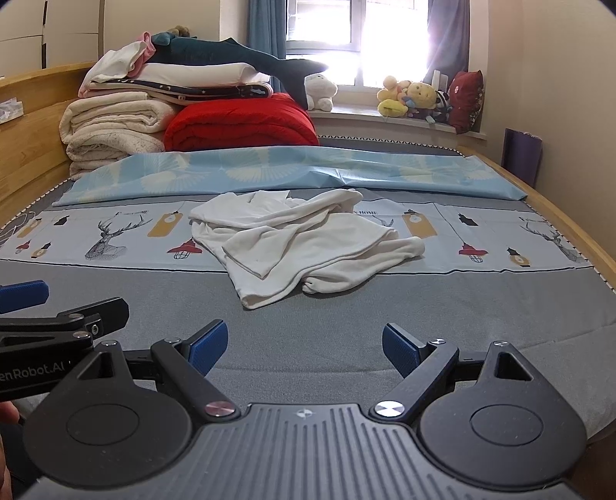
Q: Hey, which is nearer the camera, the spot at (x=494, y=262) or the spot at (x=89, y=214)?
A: spot at (x=494, y=262)
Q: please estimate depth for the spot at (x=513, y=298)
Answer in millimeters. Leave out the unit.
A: 430
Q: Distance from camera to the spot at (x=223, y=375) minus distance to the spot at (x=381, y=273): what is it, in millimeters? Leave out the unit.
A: -176
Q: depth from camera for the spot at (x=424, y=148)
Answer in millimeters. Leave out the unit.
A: 1340
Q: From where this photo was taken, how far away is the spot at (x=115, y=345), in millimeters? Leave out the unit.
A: 80
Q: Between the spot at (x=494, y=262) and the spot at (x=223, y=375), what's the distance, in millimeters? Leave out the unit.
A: 567
